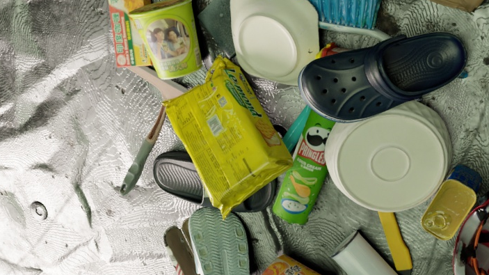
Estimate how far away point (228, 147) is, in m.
1.060
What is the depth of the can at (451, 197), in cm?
101.8
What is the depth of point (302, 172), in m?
1.061
